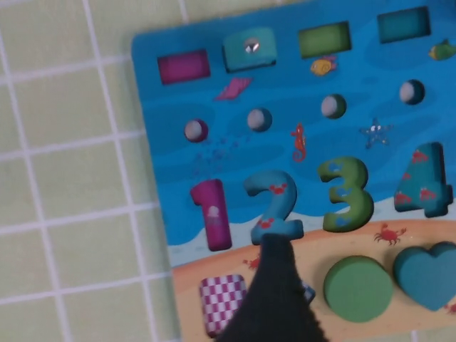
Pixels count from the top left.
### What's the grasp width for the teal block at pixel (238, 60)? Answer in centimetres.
I'd put it at 1.8 cm.

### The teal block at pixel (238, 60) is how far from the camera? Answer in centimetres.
20.9 cm from the camera.

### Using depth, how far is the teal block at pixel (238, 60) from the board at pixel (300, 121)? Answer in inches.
Looks like 1.7 in.

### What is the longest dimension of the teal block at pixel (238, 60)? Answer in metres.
0.025 m or so.

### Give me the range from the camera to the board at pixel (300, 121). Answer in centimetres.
Roughly 21.2 cm from the viewpoint.

